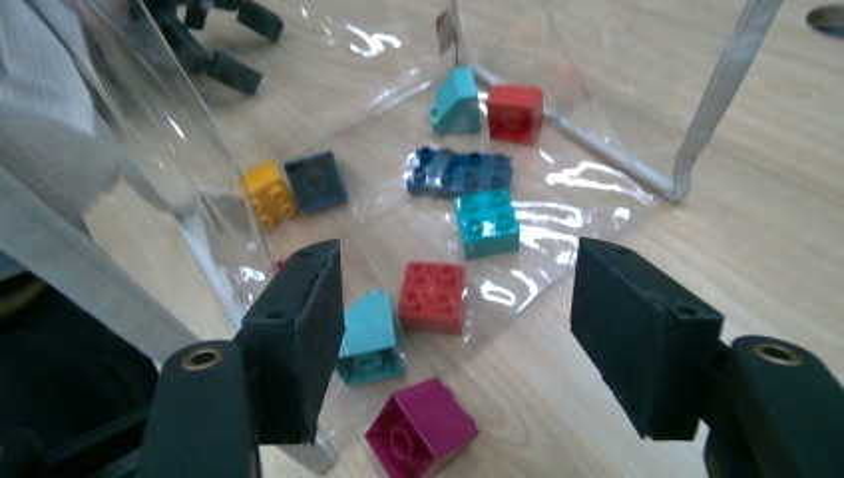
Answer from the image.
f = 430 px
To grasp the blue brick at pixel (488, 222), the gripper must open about 2.9cm.
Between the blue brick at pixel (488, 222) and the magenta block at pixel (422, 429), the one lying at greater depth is the blue brick.
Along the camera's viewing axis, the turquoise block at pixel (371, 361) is 20.7cm out.
